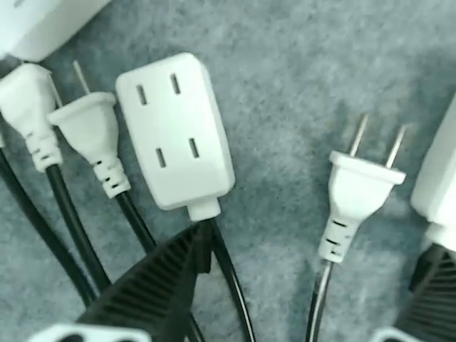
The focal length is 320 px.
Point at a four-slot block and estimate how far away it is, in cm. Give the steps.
Pixel: (174, 132)
Edges: (156, 62), (205, 218)
Size in pixels = sqrt((205 - 156)^2 + (218 - 62)^2) = 164 px
Actual size: about 5.7 cm
Depth = focal length * actual size / size in pixels = 320 * 5.7 / 164 = 11.1 cm
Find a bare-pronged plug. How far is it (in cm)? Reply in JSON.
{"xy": [359, 188], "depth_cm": 10.9}
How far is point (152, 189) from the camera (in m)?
0.112
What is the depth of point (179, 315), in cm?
9.0
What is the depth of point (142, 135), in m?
0.108
